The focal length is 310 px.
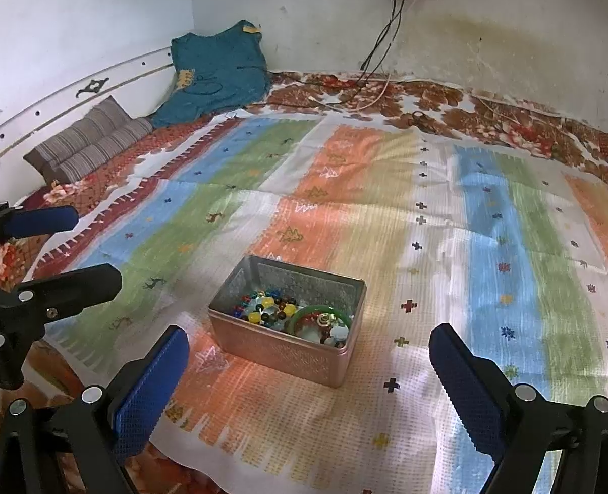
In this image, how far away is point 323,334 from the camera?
33.4 cm

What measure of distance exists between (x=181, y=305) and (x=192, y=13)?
142.4 centimetres

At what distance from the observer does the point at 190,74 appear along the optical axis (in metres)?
1.003

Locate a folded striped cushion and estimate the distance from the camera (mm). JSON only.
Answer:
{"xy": [88, 138], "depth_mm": 731}

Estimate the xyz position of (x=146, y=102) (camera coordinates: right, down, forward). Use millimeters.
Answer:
(-621, -562, 1009)

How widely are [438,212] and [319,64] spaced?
2.982ft

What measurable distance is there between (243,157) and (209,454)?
600 millimetres

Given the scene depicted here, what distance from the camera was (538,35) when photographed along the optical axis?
64.0 centimetres

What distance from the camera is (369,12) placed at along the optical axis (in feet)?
2.866

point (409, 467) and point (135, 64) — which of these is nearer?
point (409, 467)

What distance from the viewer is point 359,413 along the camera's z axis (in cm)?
25.8

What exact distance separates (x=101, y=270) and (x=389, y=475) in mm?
257

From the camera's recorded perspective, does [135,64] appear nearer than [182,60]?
Yes

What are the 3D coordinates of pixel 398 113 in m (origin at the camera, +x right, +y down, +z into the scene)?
(0.286, -0.409, 0.856)

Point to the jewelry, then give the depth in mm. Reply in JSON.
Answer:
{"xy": [287, 314], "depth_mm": 342}

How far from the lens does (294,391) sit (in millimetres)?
282

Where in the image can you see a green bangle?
[315,313]

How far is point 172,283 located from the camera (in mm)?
393

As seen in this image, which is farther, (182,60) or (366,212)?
(182,60)

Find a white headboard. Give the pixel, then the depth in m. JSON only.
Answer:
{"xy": [64, 103], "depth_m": 0.712}

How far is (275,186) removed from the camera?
57.3 cm
